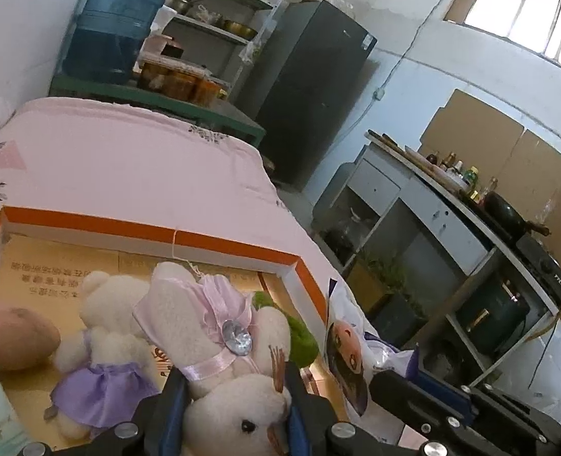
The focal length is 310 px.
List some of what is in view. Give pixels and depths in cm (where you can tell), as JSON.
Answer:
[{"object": "orange-rimmed box", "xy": [148, 232], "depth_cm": 24.9}, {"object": "purple skirt", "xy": [102, 372], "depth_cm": 12.3}, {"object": "white plush rabbit", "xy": [235, 413], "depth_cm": 8.0}, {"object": "green plush", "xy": [298, 334]}]

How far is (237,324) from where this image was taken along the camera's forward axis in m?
0.117

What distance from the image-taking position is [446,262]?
4.480 ft

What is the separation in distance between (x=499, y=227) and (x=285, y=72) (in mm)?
1630

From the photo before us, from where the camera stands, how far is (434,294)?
4.345 ft

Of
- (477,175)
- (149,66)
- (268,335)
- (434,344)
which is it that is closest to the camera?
(268,335)

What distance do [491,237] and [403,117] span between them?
4.348 feet

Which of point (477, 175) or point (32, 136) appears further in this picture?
point (477, 175)

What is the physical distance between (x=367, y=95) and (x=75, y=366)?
256.9cm

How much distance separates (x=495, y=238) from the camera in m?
0.947

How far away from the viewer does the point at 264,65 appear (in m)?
2.080

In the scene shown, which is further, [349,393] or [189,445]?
[349,393]

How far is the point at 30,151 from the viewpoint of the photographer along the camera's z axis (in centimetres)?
31.2

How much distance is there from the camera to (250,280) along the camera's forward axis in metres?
0.312

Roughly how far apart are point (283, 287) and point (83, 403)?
24.4cm

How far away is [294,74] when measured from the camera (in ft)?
6.578

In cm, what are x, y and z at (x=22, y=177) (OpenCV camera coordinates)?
(-28.4, -7.6, 26.3)

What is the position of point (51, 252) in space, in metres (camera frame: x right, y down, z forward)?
(-0.181, 0.012, 0.201)
